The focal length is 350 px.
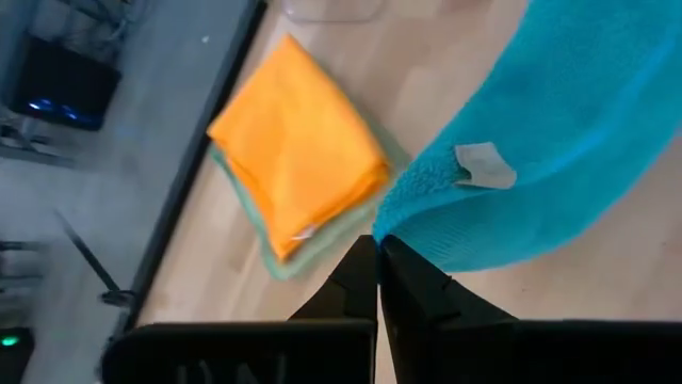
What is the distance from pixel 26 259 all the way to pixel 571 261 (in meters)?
3.823

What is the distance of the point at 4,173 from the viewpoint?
3212mm

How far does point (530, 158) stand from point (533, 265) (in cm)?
16.3

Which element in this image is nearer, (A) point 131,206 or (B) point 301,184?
(B) point 301,184

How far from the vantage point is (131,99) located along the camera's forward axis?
7.713 ft

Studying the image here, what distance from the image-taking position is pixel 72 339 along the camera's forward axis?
7.474 feet

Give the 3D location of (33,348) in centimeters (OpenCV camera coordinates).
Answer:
(-229.3, 112.5, 252.6)

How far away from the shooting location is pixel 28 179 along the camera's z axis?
9.798 ft

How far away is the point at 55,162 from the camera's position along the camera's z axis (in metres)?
2.674

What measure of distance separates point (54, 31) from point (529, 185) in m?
3.300

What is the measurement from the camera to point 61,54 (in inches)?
86.98

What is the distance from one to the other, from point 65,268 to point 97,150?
2.888ft

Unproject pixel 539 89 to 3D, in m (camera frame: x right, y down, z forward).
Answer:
(0.081, -0.044, 0.142)

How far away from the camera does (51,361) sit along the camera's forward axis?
93.41 inches

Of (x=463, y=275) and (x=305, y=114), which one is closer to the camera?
(x=463, y=275)

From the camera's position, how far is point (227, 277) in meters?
0.430

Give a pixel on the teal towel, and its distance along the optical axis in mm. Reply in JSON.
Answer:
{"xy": [396, 218], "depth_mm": 108}

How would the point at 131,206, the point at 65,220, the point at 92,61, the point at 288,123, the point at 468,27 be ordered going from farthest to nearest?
the point at 65,220 → the point at 92,61 → the point at 131,206 → the point at 288,123 → the point at 468,27
